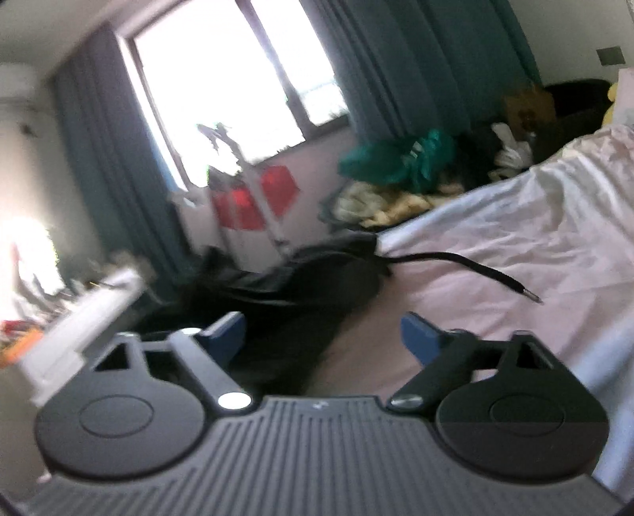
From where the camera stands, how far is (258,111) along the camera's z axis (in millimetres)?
1723

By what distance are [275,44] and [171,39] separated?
820 mm

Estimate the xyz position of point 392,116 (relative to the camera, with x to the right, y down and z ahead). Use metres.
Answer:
(0.370, -0.715, 1.455)

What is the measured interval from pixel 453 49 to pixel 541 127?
2.742ft

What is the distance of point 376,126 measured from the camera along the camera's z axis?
58.37 inches

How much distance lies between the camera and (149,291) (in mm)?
1784

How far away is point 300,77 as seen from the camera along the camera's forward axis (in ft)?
5.38

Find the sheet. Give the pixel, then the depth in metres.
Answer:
[515,246], 0.343 metres

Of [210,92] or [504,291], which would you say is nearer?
[504,291]

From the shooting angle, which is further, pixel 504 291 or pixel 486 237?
pixel 486 237

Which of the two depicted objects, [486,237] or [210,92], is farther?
[210,92]

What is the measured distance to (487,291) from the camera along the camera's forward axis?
0.997ft

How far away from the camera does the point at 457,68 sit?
4.347 feet

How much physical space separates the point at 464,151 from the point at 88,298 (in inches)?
77.13

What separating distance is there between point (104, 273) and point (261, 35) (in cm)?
187.0

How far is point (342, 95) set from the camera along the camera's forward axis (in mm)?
1464

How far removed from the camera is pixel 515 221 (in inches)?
15.27

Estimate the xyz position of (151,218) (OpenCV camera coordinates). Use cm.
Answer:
(-116.6, -21.2, 175.0)
